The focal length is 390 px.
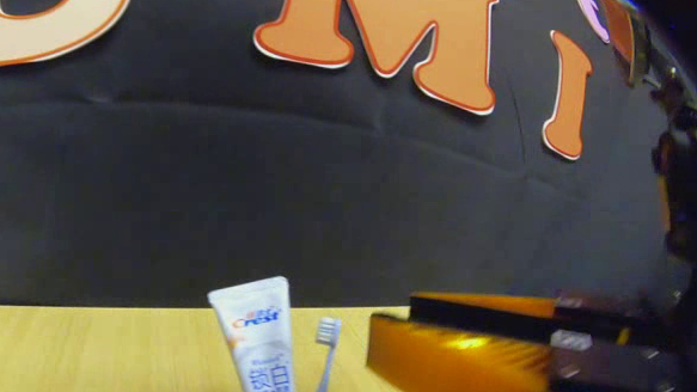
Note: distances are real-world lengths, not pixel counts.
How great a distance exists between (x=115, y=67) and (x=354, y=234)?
0.392m

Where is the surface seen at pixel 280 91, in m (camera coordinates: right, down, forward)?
(-0.070, -0.145, 0.450)

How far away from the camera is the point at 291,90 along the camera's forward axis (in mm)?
456

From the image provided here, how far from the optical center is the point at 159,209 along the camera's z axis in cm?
42.0

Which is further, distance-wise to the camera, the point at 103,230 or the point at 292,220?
the point at 292,220

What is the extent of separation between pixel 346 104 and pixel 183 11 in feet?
0.762

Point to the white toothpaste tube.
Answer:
[261, 360]

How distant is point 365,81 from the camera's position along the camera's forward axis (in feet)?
1.618

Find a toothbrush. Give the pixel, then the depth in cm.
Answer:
[330, 330], 26.8 cm

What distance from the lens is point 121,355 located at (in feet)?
1.041

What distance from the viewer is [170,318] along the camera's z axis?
426 mm

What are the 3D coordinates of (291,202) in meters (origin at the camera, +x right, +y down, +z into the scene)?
(-0.074, 0.010, 0.492)

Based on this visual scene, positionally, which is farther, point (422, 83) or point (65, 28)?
point (422, 83)

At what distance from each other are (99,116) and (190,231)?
0.197 m

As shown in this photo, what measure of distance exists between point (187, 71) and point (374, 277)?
41.6 cm

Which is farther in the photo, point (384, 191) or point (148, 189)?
point (384, 191)

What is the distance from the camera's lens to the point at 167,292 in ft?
1.462

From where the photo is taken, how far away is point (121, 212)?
399mm

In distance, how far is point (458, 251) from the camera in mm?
641
